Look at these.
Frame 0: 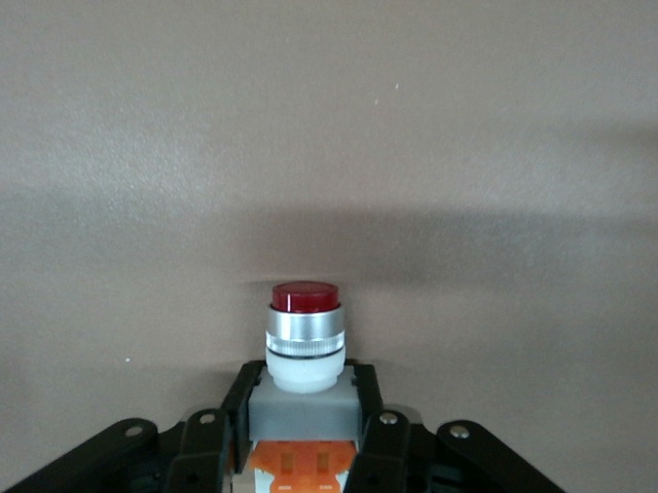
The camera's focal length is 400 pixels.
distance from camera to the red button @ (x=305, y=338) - 0.13m.
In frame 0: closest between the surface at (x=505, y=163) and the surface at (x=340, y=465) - The surface at (x=340, y=465).
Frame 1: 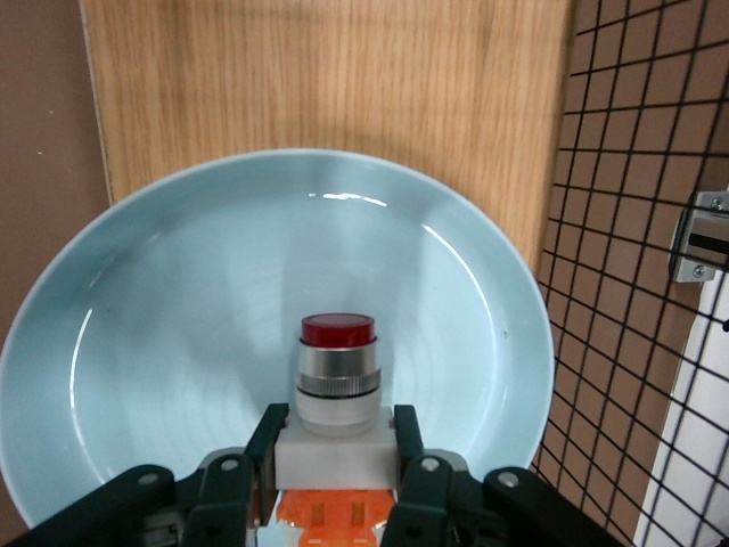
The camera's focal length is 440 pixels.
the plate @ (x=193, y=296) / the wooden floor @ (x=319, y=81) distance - 0.08m.
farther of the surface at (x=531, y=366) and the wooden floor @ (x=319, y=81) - The surface at (x=531, y=366).
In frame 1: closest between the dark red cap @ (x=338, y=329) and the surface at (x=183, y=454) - The dark red cap @ (x=338, y=329).
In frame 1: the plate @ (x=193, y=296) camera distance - 0.15m.
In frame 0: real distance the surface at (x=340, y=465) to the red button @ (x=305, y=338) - 0.05m.
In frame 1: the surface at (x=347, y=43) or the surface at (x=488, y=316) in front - The surface at (x=347, y=43).
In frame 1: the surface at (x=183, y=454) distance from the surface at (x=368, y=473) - 0.08m.
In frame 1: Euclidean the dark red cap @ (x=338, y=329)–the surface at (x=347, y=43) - 0.09m.
